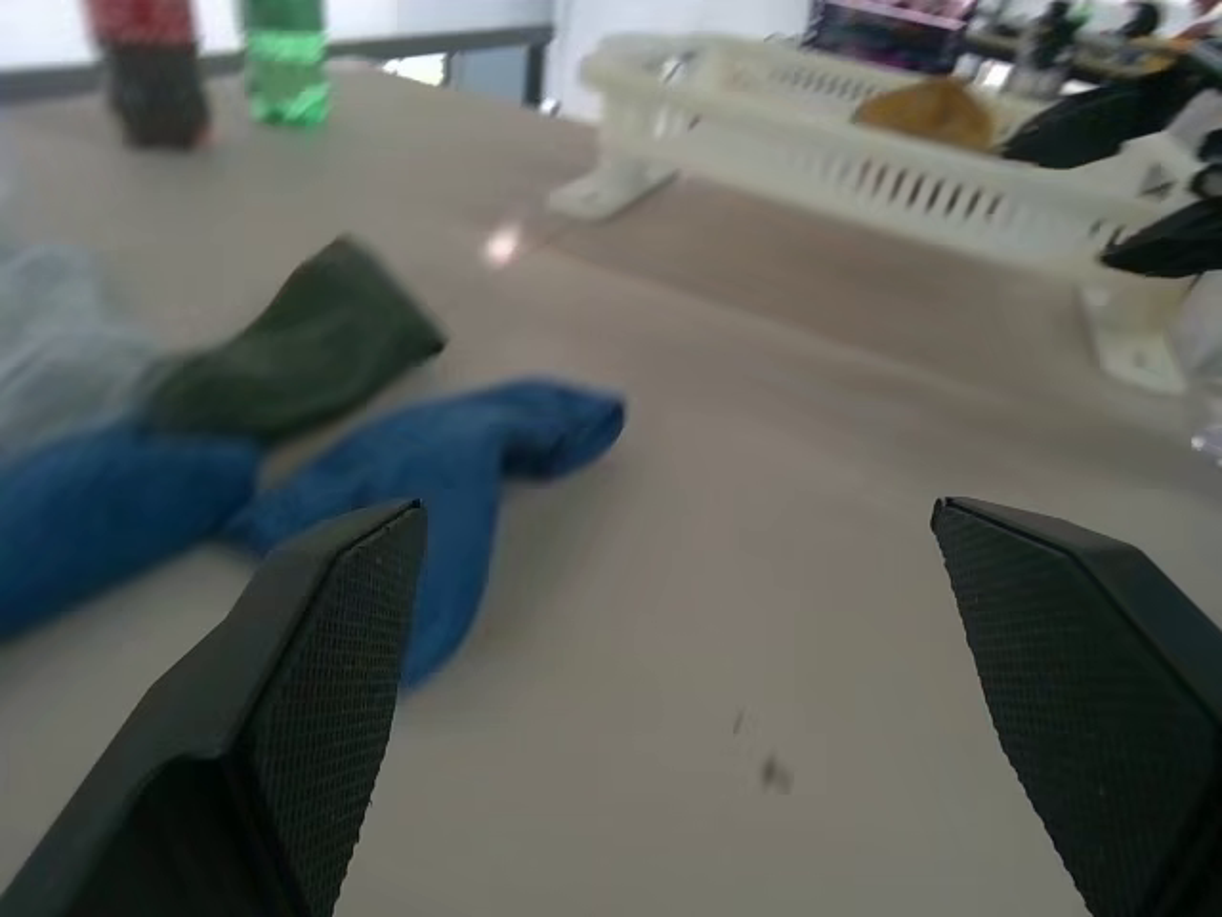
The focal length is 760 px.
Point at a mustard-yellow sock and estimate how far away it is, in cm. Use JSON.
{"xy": [925, 113], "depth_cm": 40.6}
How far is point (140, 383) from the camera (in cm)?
25.1
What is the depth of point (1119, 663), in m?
0.067
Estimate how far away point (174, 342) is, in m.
0.309
